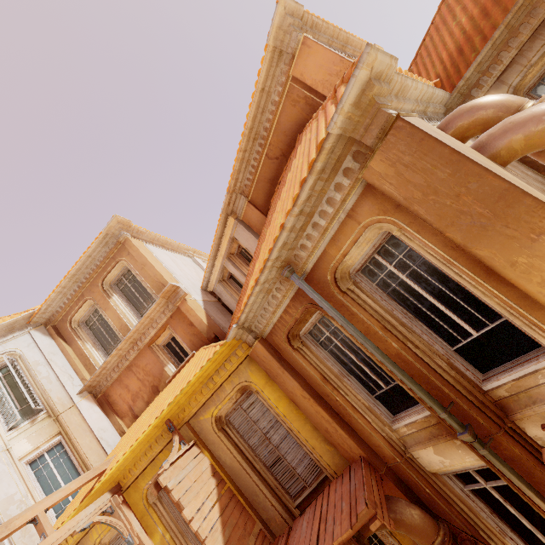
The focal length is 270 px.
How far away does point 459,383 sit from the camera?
436 centimetres

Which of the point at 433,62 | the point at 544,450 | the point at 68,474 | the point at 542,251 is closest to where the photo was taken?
the point at 542,251

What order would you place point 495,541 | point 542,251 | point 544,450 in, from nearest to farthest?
point 542,251, point 544,450, point 495,541

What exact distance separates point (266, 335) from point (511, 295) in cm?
485

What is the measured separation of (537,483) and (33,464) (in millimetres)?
13644

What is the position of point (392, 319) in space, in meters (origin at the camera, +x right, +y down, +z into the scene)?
(2.06, 0.81, 4.68)

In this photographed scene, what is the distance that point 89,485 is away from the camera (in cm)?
823

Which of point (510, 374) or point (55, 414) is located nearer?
point (510, 374)

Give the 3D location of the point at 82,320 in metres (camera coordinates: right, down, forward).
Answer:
(-8.37, 2.12, 11.98)

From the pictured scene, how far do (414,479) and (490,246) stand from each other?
17.0 feet

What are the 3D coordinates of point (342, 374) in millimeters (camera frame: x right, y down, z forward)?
(1593, 2308, 6180)

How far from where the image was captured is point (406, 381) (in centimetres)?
455

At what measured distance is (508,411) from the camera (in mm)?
4105

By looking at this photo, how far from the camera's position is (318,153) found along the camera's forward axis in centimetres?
363

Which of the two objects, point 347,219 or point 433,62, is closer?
point 347,219

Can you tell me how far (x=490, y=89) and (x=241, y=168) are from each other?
6.67 m

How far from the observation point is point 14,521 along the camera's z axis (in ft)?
18.6

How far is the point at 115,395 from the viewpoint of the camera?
10820 mm

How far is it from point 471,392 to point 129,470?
8694 mm

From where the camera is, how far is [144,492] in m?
7.62

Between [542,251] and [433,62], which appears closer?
[542,251]

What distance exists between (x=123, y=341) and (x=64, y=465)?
4.54 meters

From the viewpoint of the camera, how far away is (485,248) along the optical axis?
3162mm
